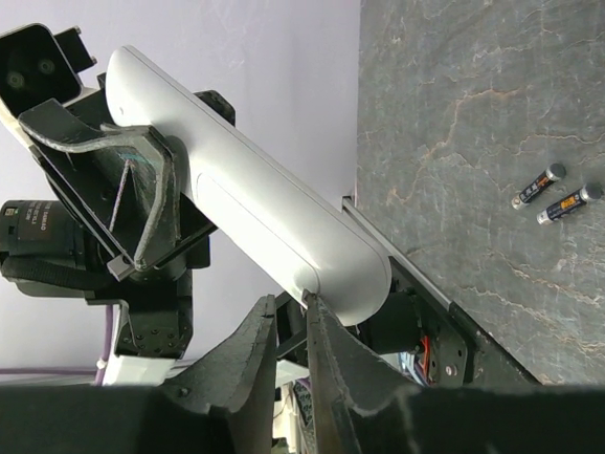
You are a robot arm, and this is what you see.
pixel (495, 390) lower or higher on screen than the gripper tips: Lower.
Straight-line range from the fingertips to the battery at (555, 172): 8.0 inches.
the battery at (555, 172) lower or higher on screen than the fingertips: Higher.
